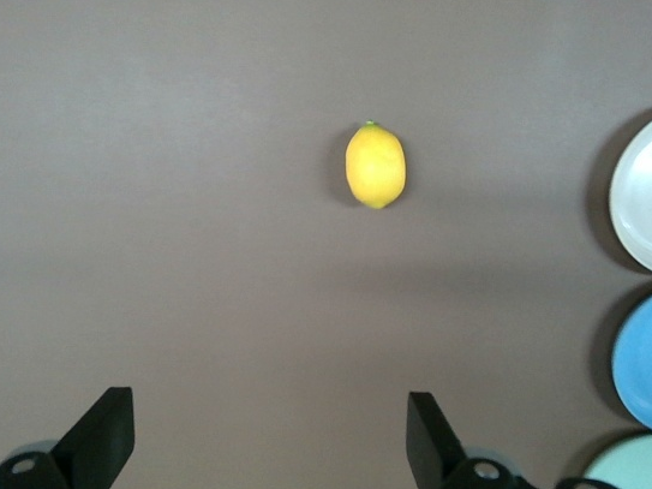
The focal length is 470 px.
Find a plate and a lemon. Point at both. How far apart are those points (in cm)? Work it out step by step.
Plate: pixel (645, 194), depth ≈ 52.3 cm
Lemon: pixel (375, 161), depth ≈ 47.9 cm
Difference across the image ≈ 31.6 cm
Depth difference = 52.3 - 47.9 = 4.4 cm
Total distance = sqrt(difference across the image^2 + depth difference^2) = sqrt(31.6^2 + 4.4^2) = 31.9 cm
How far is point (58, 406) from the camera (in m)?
0.595
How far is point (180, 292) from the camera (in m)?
0.564
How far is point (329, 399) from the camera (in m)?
0.584
